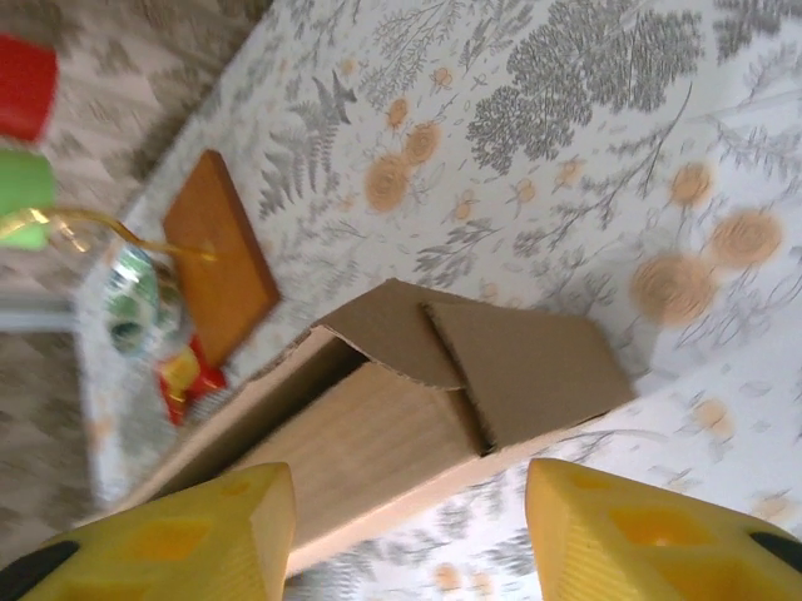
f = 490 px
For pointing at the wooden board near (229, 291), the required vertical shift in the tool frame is down.
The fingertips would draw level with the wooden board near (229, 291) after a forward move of 14.7 in.
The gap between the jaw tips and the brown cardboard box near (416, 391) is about 2.4 in.
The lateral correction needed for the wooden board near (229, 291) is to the left.
